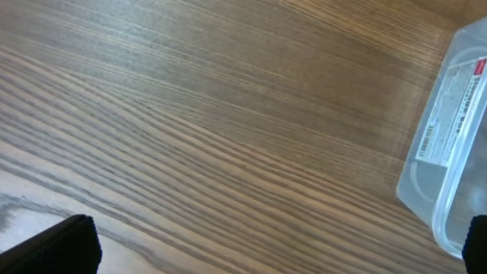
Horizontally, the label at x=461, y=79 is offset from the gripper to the right.
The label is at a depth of 0.272 metres.
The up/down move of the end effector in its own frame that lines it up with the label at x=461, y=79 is 0.036 metres down.
